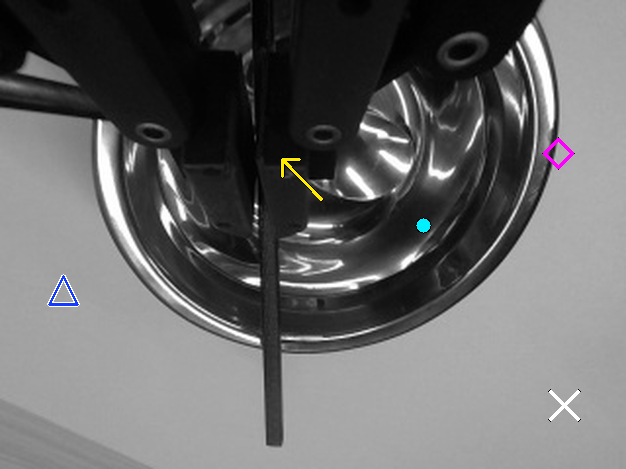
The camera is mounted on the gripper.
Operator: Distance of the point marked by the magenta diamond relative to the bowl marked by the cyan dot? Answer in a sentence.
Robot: The direct distance between the bowl marked by the cyan dot and the point marked by the magenta diamond works out to 79 millimeters.
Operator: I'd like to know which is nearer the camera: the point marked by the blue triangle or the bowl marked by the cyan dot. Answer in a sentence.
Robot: Looking at the point marked by the blue triangle and the bowl marked by the cyan dot, the camera sits closer to the bowl marked by the cyan dot.
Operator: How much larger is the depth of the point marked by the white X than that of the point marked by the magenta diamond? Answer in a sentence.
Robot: The point marked by the white X is more remote from the camera than the point marked by the magenta diamond by 100 millimeters.
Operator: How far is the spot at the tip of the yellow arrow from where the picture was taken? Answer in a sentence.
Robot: The spot at the tip of the yellow arrow is at a depth of 75 millimeters.
